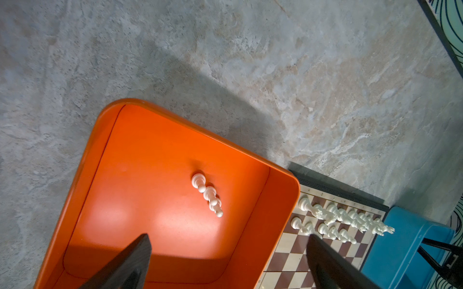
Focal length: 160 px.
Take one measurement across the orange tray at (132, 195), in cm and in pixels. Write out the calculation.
Actual span ≈ 18.6 cm
Edges: (70, 187), (267, 261)
Apparent span = sqrt((267 - 70)^2 + (261 - 187)^2) = 210 px
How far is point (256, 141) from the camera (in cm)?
20.7
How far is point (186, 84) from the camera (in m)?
0.164
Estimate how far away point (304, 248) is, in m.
0.265
